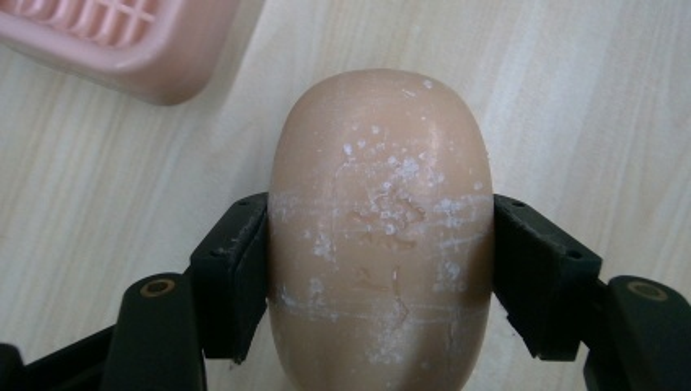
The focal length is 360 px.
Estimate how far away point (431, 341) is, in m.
0.08
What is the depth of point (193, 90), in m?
0.14
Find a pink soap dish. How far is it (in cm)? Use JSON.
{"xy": [142, 44], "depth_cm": 11.3}
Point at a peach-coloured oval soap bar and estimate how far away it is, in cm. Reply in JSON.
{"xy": [380, 193], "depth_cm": 7.4}
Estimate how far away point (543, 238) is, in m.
0.07
